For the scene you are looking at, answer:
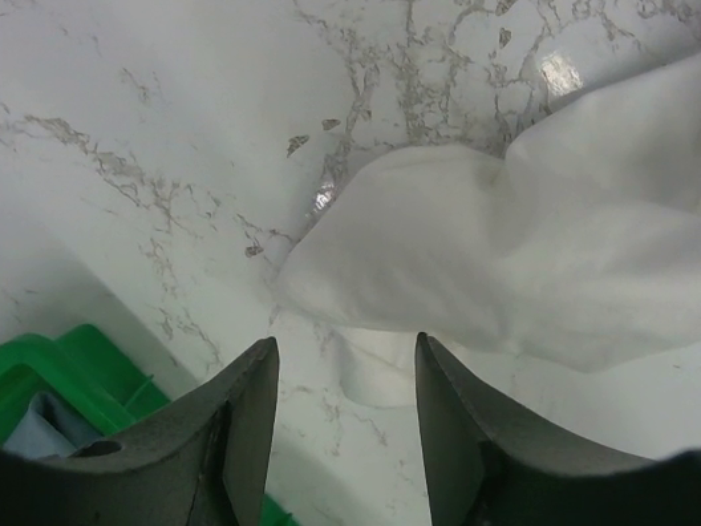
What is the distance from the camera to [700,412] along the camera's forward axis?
0.299 m

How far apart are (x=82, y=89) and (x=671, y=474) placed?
0.301 meters

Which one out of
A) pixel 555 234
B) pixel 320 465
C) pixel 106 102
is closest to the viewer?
pixel 555 234

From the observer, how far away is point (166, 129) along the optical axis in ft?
0.891

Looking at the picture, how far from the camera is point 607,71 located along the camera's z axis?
9.87 inches

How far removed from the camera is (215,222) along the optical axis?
0.284 metres

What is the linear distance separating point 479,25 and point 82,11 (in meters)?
0.193

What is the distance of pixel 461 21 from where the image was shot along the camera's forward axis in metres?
0.249

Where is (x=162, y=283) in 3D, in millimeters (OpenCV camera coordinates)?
(-107, 12, 297)

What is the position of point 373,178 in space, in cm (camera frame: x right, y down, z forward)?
(1.0, -3.7, 23.0)

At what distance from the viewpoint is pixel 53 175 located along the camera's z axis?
0.282 metres

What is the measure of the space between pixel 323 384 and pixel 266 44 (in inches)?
7.40

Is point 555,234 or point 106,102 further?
point 106,102

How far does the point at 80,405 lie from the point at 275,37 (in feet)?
0.665

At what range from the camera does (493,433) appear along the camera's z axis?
0.079 meters

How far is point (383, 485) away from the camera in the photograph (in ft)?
1.072

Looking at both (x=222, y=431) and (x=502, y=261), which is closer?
(x=222, y=431)

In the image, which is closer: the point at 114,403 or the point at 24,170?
the point at 114,403

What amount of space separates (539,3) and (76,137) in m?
0.241

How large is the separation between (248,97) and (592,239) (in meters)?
0.177

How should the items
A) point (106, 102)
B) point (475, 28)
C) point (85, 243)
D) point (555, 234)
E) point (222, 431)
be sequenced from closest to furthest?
1. point (222, 431)
2. point (555, 234)
3. point (475, 28)
4. point (106, 102)
5. point (85, 243)

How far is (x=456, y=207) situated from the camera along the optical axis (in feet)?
0.663

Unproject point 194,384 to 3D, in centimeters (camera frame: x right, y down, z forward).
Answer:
(-9.5, 7.4, 31.4)
